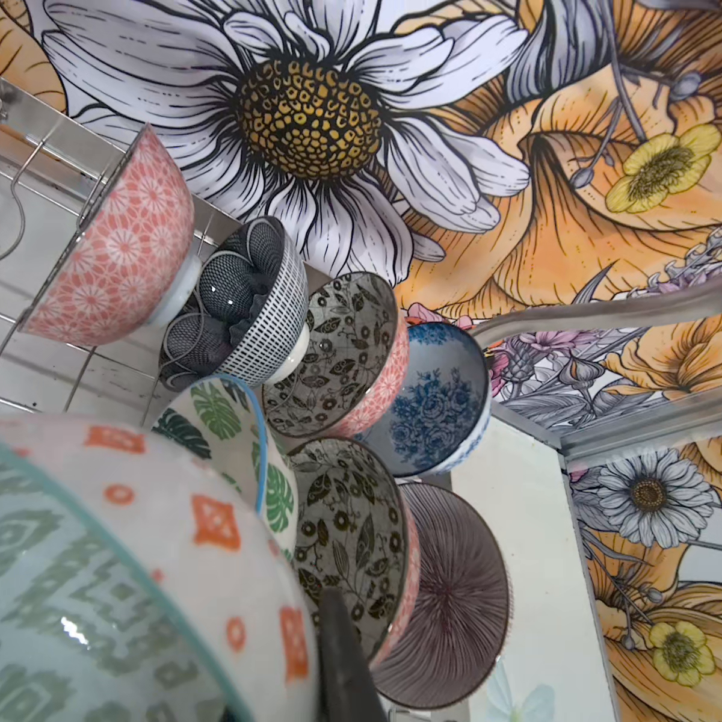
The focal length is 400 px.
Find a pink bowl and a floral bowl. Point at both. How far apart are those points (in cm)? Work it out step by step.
Pink bowl: pixel (123, 259), depth ≈ 17.2 cm
Floral bowl: pixel (211, 419), depth ≈ 21.5 cm
Gap across the image ≈ 7.3 cm
Depth gap = 21.5 - 17.2 = 4.3 cm
Total distance = √(gap across the image² + depth gap²) = √(7.3² + 4.3²) = 8.5 cm
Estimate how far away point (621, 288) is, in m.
0.379
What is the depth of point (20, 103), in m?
0.245
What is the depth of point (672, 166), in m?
0.287
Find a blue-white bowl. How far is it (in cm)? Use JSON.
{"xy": [428, 432], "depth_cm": 32.5}
